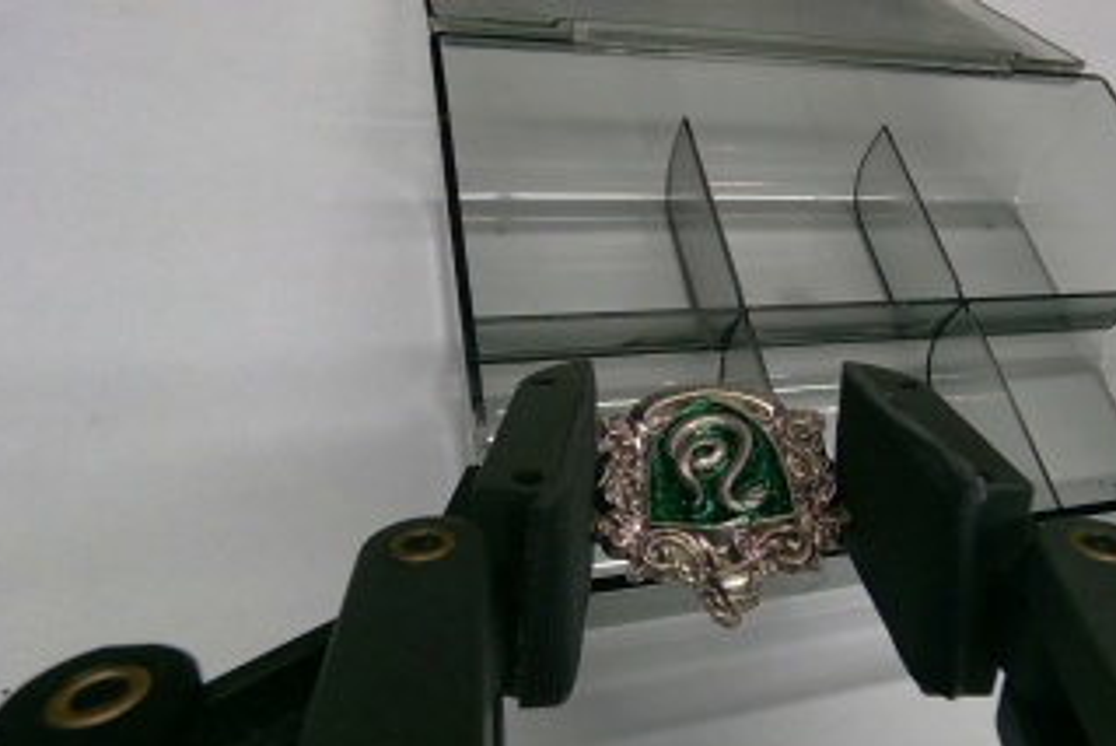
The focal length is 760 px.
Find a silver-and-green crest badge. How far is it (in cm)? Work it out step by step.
Position in the image: (718, 516)
Edges: (722, 390), (722, 621)
Apparent size = 621 − 390 = 231 px
True size ≈ 3.2 cm
Distance = focal length × true size ÷ apparent size = 760 × 3.2 ÷ 231 = 10.5 cm
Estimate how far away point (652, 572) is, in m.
0.10
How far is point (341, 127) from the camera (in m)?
0.20
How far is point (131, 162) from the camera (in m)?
0.18
